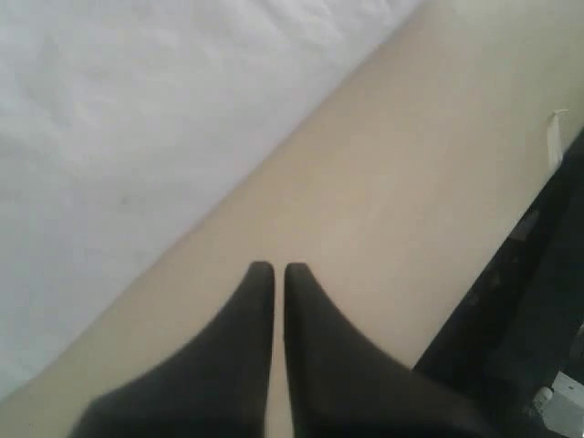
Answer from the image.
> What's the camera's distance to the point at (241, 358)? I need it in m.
0.070 metres
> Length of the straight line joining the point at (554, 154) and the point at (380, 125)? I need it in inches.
7.7 inches
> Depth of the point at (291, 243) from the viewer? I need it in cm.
25.0 centimetres
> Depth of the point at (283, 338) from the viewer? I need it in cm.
11.0 centimetres
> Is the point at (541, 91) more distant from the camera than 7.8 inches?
Yes
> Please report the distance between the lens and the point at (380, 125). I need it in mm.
280 millimetres
